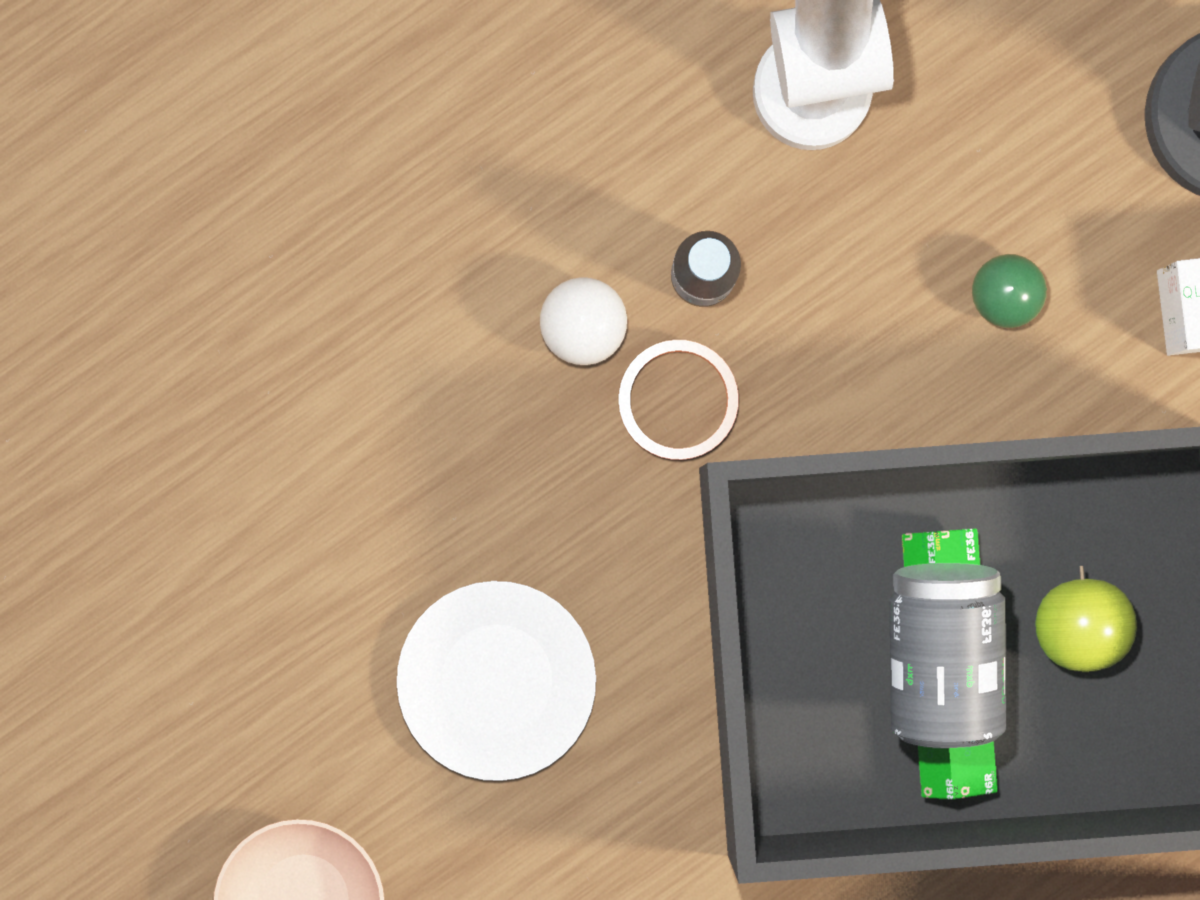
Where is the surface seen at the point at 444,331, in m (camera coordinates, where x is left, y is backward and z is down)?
(0.121, -2.169, -0.092)

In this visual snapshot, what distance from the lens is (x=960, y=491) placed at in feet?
7.095

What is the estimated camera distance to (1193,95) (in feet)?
6.662

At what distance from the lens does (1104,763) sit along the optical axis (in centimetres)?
215.7

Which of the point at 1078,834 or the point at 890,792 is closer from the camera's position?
the point at 1078,834

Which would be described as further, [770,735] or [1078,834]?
[770,735]

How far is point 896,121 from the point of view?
7.131 ft

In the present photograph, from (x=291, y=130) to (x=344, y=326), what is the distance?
158 mm

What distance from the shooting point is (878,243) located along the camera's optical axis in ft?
7.122

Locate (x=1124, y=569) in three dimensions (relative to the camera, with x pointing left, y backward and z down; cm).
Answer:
(-40.5, -216.1, 9.2)

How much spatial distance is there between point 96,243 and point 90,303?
4.7 cm

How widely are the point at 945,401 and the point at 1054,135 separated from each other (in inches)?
8.81

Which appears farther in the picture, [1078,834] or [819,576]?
[819,576]

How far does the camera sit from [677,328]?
7.116 ft

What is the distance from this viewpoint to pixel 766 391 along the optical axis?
85.34 inches

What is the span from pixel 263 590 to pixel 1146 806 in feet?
2.300

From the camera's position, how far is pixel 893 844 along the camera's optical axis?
2040mm
